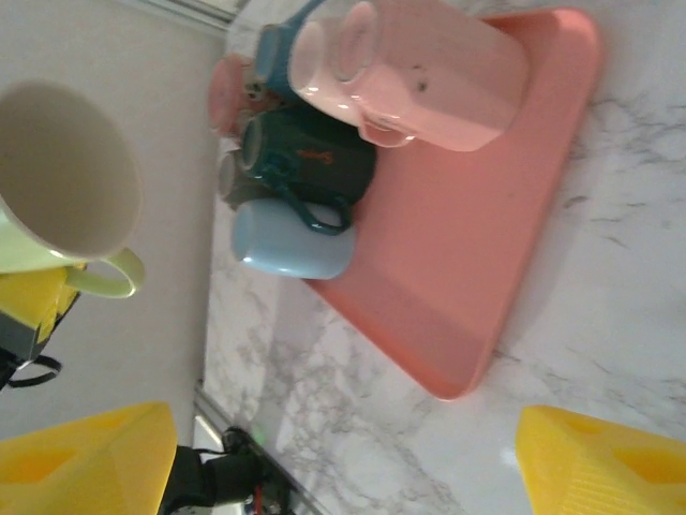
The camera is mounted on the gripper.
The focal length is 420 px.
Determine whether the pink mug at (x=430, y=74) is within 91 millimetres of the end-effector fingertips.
No.

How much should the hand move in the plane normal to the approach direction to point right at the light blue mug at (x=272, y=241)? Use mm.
67 millimetres left, then 73 millimetres down.

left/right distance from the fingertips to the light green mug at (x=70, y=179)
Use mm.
150 millimetres left.

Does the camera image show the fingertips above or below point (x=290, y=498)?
Above.

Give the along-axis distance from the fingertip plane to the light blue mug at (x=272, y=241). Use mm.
287 millimetres.

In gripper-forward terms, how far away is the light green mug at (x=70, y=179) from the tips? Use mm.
153 millimetres.

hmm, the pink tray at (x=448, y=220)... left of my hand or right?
Right.

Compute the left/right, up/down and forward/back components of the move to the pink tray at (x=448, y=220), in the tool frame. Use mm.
78 millimetres right, then 36 millimetres down, then 240 millimetres forward.

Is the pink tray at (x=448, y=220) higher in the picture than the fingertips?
Yes.

